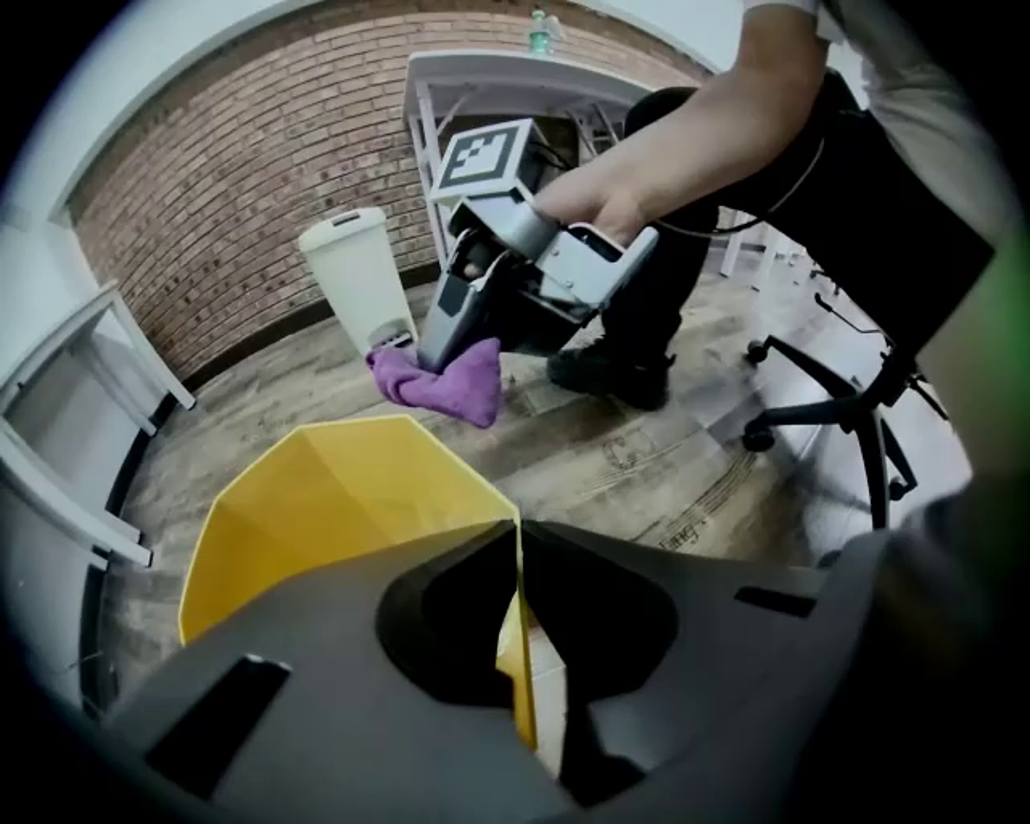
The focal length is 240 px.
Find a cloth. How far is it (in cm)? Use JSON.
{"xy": [449, 380], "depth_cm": 16.9}
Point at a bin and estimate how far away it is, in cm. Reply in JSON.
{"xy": [324, 499], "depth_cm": 15.0}
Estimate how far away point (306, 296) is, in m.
0.878
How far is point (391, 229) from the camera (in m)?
0.869
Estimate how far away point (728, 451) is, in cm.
39.8
